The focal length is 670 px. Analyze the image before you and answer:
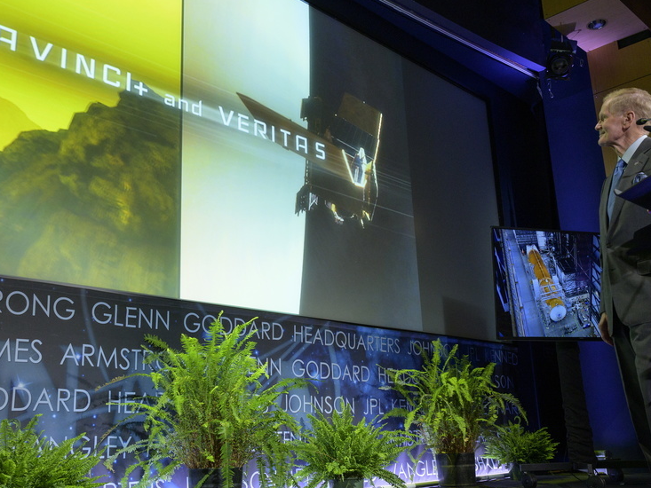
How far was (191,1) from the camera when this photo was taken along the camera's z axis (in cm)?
400

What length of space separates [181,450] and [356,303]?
5.87 ft

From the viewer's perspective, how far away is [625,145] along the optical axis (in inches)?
91.5

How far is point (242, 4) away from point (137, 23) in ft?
2.78

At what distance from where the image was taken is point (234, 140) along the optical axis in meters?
3.96

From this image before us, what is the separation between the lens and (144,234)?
3414 millimetres

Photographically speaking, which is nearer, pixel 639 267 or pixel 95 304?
pixel 639 267

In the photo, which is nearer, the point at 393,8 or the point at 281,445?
the point at 281,445

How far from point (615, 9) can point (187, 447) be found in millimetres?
4547

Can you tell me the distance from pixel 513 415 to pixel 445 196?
1896 millimetres

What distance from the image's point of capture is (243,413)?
9.82ft

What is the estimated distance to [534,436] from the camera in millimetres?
4771

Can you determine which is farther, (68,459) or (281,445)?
(281,445)

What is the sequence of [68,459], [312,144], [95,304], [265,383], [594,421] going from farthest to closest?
[594,421], [312,144], [265,383], [95,304], [68,459]

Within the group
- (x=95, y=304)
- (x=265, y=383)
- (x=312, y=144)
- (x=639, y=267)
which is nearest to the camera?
(x=639, y=267)

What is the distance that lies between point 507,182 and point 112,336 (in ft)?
14.2

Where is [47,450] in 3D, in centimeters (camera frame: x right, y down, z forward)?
(-99, 74, 244)

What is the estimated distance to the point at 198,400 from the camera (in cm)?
297

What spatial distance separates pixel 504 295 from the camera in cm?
470

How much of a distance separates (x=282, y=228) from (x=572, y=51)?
3.40 metres

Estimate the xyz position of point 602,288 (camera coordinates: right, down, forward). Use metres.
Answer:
(0.95, 0.15, 2.26)

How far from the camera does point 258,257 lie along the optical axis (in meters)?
3.94

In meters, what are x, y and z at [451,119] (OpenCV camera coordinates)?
(1.11, -1.10, 5.89)
